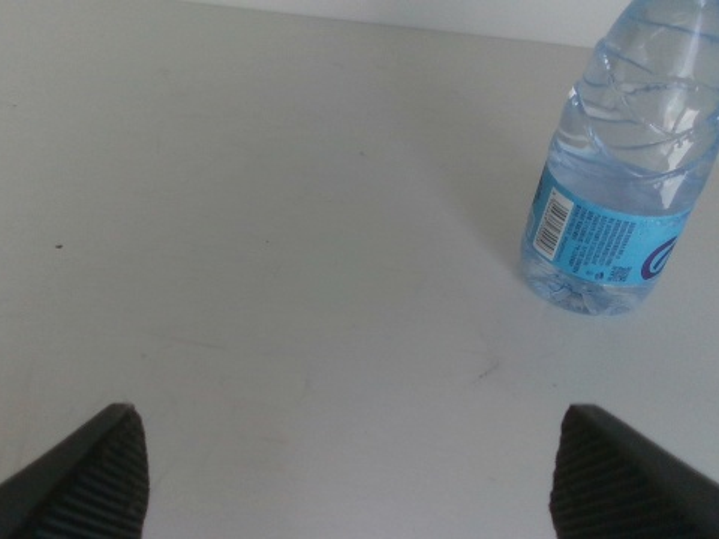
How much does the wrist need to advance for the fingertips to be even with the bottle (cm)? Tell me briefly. 16.4 centimetres in the pointing direction.
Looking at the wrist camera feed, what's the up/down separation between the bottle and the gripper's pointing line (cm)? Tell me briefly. A correction of 2.6 centimetres up.
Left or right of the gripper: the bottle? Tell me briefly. Easy: right.
